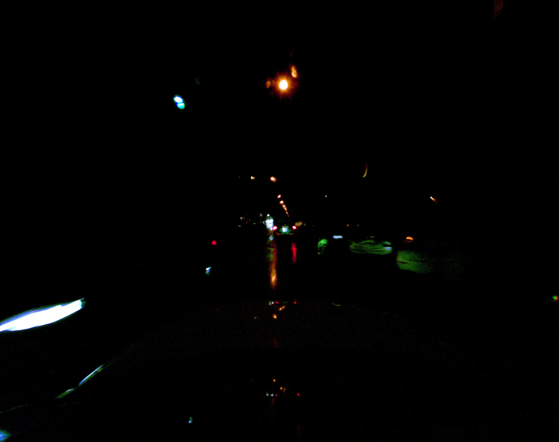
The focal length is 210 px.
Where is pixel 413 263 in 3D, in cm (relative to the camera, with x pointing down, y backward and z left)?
(90, -436, -271)

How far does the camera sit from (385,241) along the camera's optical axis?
644 centimetres

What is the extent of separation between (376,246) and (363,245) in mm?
465

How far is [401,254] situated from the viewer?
4631 millimetres

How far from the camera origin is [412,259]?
4402mm

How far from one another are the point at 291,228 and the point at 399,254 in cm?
1270

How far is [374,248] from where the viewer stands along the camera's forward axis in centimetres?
658

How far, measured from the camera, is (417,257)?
4321mm

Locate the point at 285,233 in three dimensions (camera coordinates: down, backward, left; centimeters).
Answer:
(112, -1717, -19)

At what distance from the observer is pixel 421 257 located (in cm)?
429

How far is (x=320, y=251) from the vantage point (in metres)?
8.93

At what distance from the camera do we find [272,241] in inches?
590

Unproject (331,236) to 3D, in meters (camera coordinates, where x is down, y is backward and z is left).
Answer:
(0.76, -9.93, -2.27)

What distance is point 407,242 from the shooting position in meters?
4.51

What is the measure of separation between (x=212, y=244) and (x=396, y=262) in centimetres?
487
